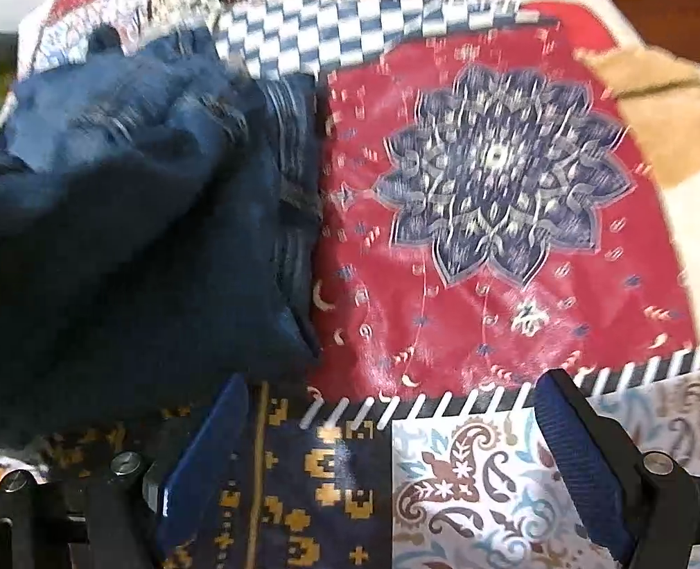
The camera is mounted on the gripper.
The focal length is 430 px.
[INFO] depth reading for point 308,391: 6.6 inches.
[INFO] point 262,354 camera range: 5.8 inches.
[INFO] closer one (point 402,100, point 265,193): Point 265,193.
[INFO] spatial distance point 402,100 to point 125,347: 6.9 inches.
[INFO] point 125,347 observed depth: 5.1 inches.
[INFO] point 569,91 observed depth: 6.6 inches.
[INFO] point 569,91–point 265,193 distance: 5.8 inches.
[INFO] point 250,138 observed depth: 6.6 inches.
